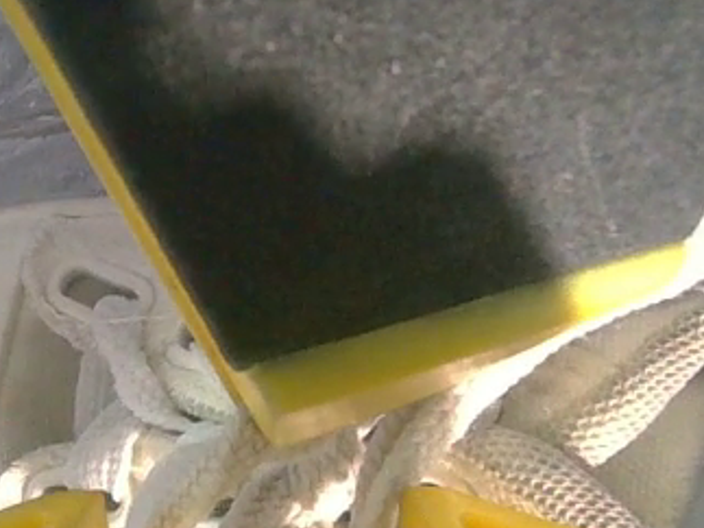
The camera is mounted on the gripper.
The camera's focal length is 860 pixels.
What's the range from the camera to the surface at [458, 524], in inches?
~3.3 inches.

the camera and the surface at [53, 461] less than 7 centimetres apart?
No.

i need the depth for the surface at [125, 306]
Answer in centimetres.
~14.9 centimetres.

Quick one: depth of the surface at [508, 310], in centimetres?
~6.0 centimetres.

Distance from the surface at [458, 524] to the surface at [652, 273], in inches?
~1.3 inches.

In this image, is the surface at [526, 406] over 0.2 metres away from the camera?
No.

